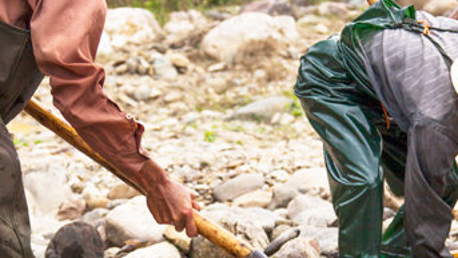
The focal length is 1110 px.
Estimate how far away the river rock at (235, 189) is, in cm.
806.2
